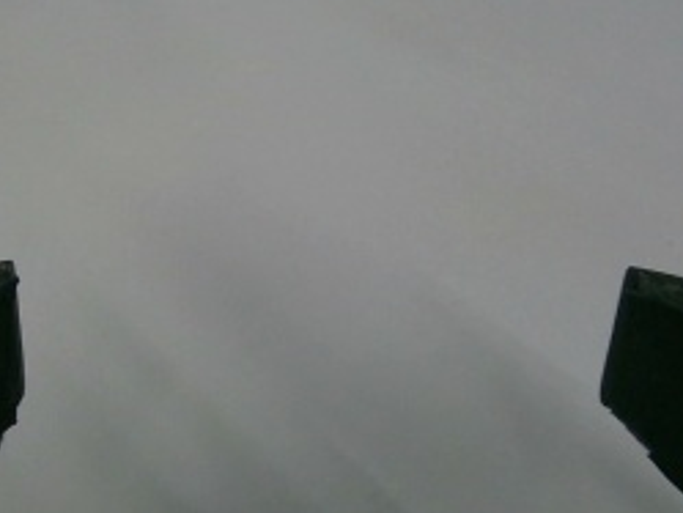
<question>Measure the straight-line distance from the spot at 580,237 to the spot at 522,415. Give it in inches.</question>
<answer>About 2.5 in, straight-line.</answer>
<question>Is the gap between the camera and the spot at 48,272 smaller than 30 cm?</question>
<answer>Yes.</answer>
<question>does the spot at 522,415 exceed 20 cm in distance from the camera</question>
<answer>No.</answer>
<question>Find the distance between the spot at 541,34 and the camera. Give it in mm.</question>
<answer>Around 257 mm.</answer>
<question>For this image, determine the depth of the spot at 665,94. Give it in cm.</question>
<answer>Around 23.8 cm.</answer>
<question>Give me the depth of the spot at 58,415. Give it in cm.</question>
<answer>I'd estimate 13.3 cm.</answer>
